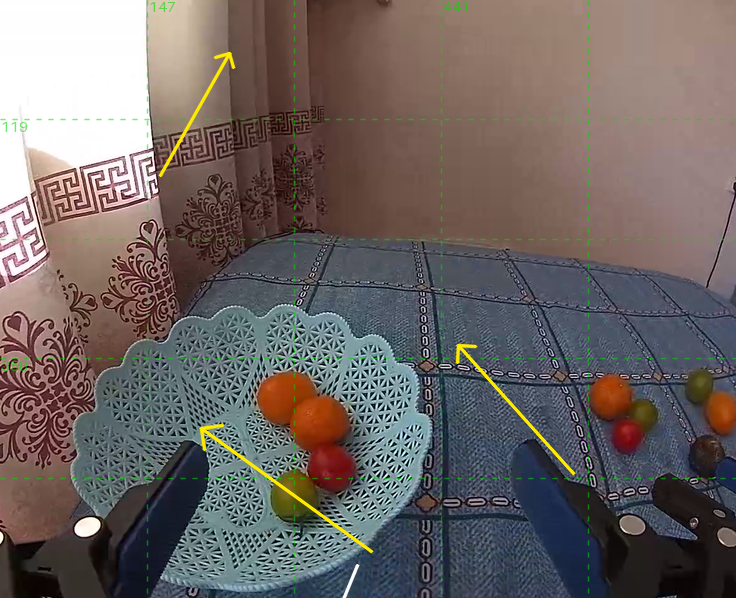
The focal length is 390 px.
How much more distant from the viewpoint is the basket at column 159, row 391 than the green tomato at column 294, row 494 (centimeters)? 5.9 cm
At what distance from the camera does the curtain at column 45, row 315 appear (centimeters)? 20.1 cm
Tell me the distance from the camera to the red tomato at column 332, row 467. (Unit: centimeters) 20.6 cm
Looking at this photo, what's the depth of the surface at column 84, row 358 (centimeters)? 24.6 cm
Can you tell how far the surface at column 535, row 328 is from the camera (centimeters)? 38.1 cm
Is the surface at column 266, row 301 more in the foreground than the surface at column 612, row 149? yes
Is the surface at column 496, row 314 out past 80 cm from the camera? no
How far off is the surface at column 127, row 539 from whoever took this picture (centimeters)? 5.8 cm
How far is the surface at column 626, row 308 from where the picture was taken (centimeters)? 43.3 cm
